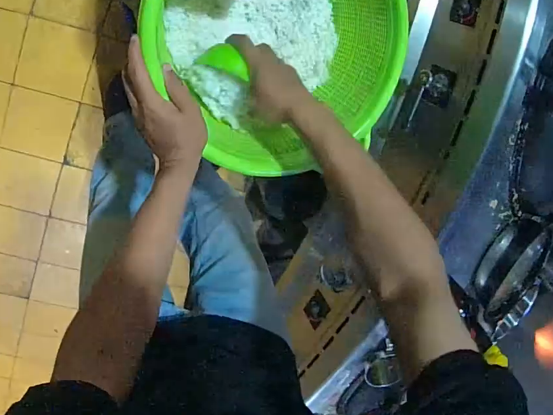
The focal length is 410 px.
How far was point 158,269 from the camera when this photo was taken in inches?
15.41

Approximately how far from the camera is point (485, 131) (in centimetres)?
63.9

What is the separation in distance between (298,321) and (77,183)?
0.753 metres

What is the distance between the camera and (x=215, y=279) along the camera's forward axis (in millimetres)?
678

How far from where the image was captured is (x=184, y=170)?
1.425ft

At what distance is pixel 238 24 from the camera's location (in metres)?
0.584

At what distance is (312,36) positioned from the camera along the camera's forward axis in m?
0.596

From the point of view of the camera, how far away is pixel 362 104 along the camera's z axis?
0.570 meters

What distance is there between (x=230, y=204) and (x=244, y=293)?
0.933ft

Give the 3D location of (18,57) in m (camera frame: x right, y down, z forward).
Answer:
(-0.652, -0.385, 0.833)

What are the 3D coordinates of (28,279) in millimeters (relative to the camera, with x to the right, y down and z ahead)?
(-826, 280, 1196)

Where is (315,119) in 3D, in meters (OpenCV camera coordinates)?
(0.046, -0.095, 0.448)

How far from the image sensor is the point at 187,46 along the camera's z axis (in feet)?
1.784

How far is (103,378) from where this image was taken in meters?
0.311
